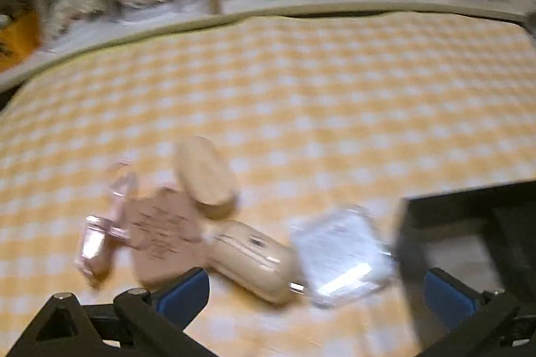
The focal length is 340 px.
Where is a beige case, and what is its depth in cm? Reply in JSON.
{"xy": [249, 257], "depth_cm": 24.4}
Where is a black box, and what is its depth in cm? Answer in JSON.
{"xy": [534, 238], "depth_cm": 24.7}
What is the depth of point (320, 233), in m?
0.29
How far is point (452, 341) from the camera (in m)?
0.07
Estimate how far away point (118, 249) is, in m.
0.27
